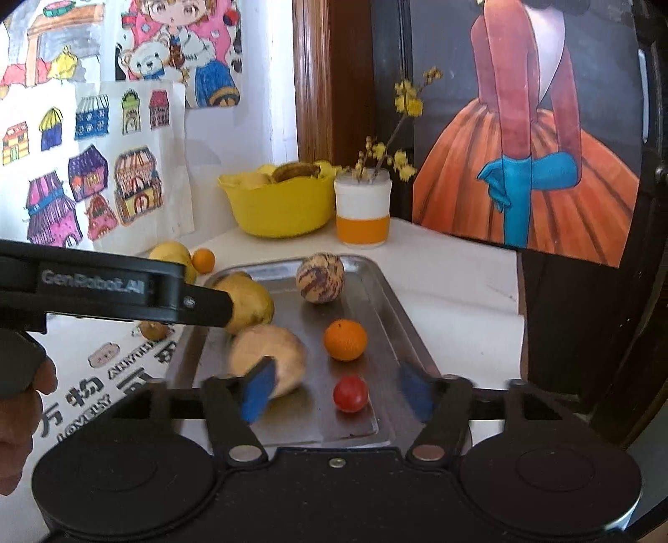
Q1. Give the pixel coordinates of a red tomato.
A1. (x=351, y=394)

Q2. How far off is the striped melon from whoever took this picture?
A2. 18.6 centimetres

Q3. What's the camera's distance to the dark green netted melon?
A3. not in view

